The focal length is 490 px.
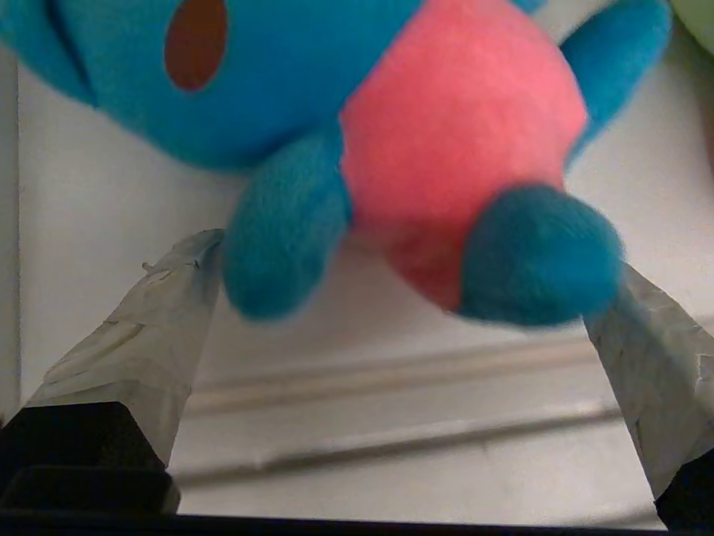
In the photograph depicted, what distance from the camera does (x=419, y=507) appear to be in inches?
6.65

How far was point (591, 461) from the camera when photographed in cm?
17.7

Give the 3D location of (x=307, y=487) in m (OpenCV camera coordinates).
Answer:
(-0.017, 0.076, 0.166)

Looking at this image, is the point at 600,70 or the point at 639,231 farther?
the point at 639,231

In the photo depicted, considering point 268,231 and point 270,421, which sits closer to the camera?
point 268,231

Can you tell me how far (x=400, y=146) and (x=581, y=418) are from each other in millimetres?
126

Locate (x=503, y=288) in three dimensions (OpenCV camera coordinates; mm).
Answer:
(34, 5, 110)

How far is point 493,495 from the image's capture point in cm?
17.2

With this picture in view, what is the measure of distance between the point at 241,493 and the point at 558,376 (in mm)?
121

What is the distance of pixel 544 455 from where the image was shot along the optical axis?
17.6 centimetres

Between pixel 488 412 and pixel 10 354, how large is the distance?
159 mm

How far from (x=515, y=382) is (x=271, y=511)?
0.098 m

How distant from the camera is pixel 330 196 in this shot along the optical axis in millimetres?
128

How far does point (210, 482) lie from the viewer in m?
0.163

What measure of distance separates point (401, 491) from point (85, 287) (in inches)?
5.06

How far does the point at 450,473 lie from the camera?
0.563ft

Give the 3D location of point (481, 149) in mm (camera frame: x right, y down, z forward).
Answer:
(31, -29, 119)

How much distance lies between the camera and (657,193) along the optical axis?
0.625 ft

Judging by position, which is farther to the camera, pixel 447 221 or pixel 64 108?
pixel 64 108

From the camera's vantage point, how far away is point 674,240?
18.8cm
